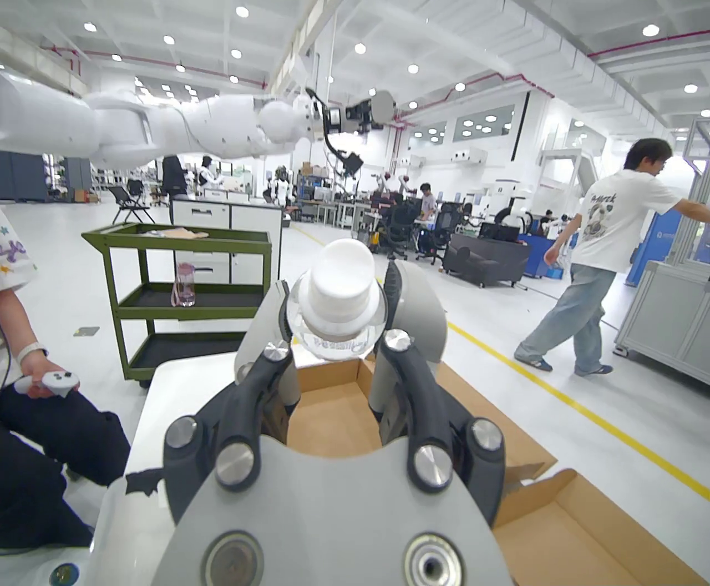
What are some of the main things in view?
In view are a gripper holding a white object, open boxes, a green three-tier cart, a white robot arm, office chairs, a dark sofa and several people.
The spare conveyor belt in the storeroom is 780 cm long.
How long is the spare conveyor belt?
780 cm
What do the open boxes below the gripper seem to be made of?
They seem to be made of brown cardboard.
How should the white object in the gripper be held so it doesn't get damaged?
Gently but firmly, without squeezing hard
Which one is deeper in the image, the spot at column 539, row 96 or the green cart seen at column 183, row 300? Tell me briefly.
The spot at column 539, row 96 is further.
The spot at column 114, row 410 to the green cart seen at column 183, row 300, how far? Tell me briefly.
Somewhere around 0.56 m.
Is the camera more than 9 m away from the spot at column 429, row 200?
no
